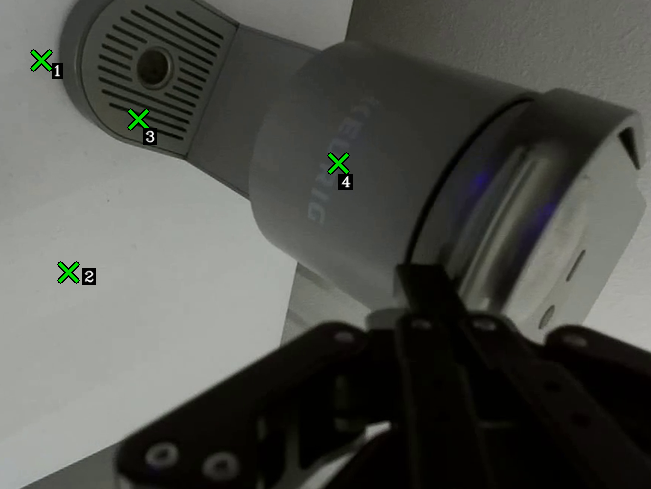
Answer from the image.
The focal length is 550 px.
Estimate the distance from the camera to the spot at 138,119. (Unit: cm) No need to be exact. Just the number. 37
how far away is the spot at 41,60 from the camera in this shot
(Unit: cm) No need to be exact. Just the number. 34
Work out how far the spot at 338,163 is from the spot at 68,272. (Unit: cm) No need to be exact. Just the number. 30
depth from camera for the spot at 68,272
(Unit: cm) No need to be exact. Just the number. 42
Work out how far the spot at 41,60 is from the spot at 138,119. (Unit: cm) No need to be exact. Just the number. 7
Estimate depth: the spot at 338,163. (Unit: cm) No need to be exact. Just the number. 20
